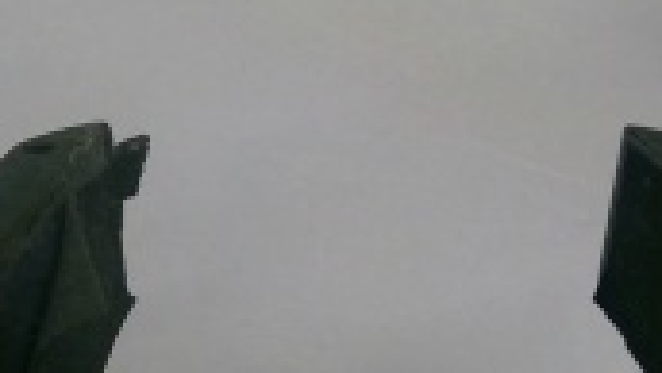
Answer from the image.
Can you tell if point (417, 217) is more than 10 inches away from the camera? no
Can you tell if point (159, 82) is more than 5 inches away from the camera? yes
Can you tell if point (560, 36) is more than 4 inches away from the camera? yes
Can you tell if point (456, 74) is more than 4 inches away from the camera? yes
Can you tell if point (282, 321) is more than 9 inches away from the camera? no
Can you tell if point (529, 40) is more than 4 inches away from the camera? yes
